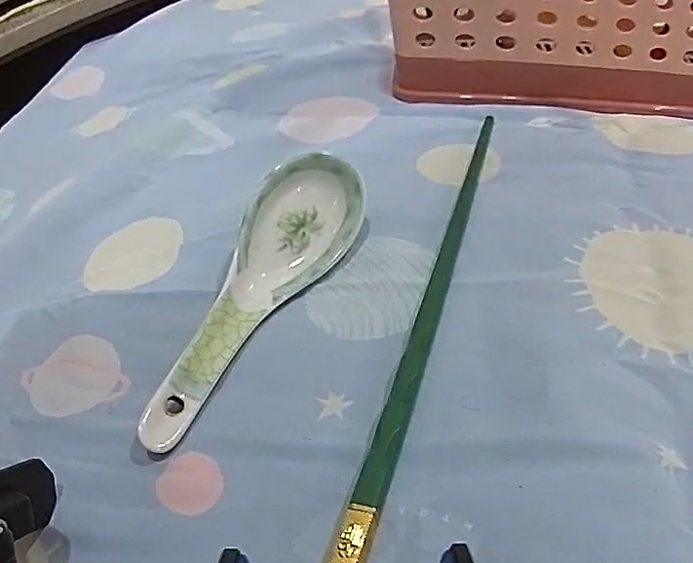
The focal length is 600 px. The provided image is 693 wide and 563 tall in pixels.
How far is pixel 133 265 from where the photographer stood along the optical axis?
232 mm

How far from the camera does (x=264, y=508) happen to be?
144 millimetres

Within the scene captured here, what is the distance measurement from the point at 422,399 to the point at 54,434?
11.6cm

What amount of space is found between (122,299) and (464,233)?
128 millimetres

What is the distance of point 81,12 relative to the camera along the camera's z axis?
45.2cm

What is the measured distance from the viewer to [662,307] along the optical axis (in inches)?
6.95

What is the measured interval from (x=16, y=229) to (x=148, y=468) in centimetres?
17.8

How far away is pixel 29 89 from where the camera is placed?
1.638ft

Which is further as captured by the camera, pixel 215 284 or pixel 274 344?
pixel 215 284

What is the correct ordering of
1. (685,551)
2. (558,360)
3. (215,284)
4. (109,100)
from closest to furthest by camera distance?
(685,551) < (558,360) < (215,284) < (109,100)

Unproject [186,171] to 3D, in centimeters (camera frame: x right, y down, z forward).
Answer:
(-7.5, -5.4, 27.8)

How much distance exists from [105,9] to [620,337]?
19.38 inches

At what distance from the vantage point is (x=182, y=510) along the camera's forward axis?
0.15 m

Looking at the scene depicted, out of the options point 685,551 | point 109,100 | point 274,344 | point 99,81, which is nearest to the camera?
point 685,551

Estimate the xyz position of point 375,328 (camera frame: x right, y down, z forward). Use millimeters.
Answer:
(9, 14, 186)

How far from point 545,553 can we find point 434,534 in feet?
0.09

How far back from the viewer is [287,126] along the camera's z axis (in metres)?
0.30

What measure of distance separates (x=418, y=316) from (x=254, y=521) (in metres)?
0.08

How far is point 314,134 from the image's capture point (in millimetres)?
286

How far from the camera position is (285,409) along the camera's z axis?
0.17m

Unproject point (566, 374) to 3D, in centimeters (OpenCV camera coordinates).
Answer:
(6.2, 2.4, 16.2)

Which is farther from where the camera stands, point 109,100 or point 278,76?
point 109,100

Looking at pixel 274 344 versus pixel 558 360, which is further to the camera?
pixel 274 344
